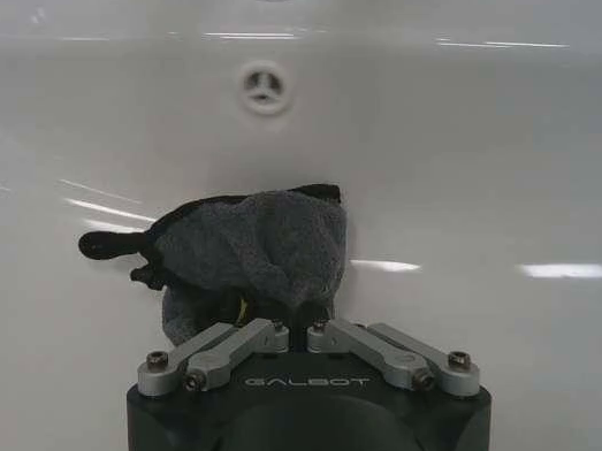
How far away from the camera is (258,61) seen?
21.3 cm

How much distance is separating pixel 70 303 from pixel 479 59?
9.87 inches

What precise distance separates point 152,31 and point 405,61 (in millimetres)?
124

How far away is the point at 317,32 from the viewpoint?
0.679ft

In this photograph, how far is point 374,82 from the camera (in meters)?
0.211

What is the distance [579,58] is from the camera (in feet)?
0.632

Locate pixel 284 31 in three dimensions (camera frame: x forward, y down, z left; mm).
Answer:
(209, -92, 8)

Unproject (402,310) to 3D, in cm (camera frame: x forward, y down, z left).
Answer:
(24.1, 4.4, -5.2)

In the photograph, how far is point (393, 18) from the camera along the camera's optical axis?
0.207m

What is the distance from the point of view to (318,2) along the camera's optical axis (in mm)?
214

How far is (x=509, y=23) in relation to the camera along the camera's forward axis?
0.201 m

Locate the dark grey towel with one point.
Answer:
(252, 249)

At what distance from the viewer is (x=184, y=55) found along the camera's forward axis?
21.6cm

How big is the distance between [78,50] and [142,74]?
3.5cm

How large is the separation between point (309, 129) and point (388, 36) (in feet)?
0.187
